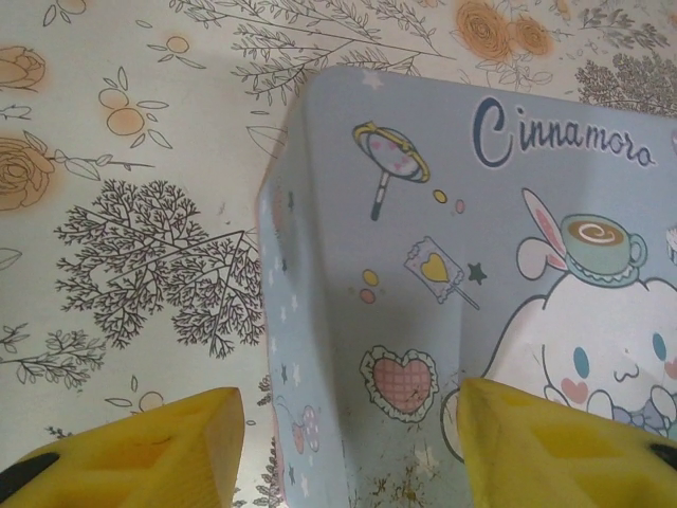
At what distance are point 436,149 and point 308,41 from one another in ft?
0.400

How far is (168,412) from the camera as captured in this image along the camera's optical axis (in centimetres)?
7.8

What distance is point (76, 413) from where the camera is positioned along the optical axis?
126 mm

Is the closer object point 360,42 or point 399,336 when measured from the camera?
point 399,336

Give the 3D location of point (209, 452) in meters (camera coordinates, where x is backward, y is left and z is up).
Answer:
(-0.074, 0.024, -0.036)

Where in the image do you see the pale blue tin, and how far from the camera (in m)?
(477, 243), 0.107 m

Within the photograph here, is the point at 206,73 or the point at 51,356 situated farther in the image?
the point at 206,73

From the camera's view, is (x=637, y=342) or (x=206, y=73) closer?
(x=637, y=342)

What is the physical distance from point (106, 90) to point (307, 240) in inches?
4.40

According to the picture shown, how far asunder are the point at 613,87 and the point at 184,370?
12.91 inches

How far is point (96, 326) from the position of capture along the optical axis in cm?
13.4

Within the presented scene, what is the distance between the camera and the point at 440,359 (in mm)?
97

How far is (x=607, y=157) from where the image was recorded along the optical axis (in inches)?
5.30

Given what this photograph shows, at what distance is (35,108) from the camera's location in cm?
14.3

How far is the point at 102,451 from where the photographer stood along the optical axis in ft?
0.219

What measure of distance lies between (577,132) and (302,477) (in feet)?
0.452

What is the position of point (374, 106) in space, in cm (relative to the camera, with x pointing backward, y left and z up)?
(-10.3, -0.8, 3.7)

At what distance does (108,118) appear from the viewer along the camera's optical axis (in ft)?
0.497
